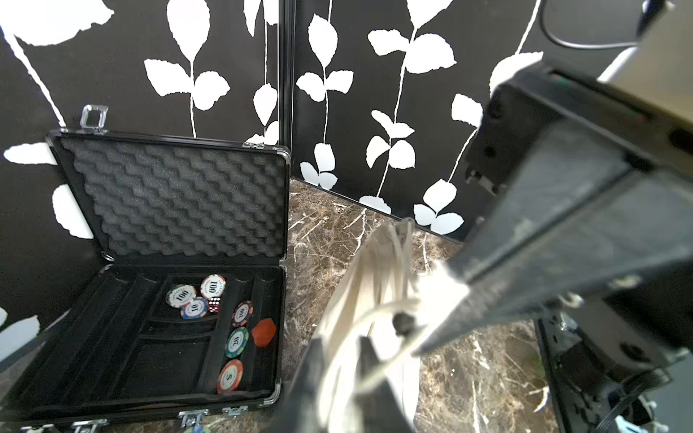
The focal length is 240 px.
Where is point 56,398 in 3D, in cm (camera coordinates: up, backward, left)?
(-20.2, -27.7, 32.5)

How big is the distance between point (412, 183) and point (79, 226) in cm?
69.9

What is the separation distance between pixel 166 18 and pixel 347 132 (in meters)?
0.443

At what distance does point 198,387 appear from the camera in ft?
1.001

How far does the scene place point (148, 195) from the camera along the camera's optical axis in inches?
14.49

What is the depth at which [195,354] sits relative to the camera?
346 mm

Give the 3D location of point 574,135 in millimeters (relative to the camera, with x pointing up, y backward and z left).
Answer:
(21, -72, -69)

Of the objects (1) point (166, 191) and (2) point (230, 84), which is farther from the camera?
(2) point (230, 84)

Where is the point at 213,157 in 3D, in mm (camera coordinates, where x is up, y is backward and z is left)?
(71, -350, 183)

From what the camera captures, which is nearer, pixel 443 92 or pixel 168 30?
pixel 168 30

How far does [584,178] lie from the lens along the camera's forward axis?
0.068 m

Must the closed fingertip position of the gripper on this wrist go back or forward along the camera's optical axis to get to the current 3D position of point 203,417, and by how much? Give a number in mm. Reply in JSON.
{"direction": "forward", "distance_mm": 209}

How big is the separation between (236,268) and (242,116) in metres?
0.364

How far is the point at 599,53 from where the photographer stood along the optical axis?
1.435ft

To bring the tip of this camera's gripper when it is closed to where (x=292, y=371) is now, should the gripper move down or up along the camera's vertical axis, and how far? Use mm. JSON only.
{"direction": "down", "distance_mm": 173}

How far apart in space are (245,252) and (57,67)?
33.1 centimetres

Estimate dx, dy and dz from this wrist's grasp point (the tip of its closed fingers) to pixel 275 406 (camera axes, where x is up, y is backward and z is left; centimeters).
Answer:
(-19.5, -22.8, 8.6)

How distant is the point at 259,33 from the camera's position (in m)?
0.570

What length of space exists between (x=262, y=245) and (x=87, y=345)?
0.848ft

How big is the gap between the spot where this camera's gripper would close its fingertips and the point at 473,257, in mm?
59

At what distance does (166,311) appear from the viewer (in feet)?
1.264

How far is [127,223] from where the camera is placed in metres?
0.388

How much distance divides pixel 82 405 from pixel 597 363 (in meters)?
0.673

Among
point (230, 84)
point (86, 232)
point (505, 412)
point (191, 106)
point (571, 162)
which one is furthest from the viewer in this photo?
point (230, 84)

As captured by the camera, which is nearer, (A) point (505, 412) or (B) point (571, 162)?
(B) point (571, 162)

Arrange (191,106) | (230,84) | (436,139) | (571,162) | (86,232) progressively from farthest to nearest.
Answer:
(436,139), (230,84), (191,106), (86,232), (571,162)

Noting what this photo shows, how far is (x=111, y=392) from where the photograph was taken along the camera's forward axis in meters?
0.291
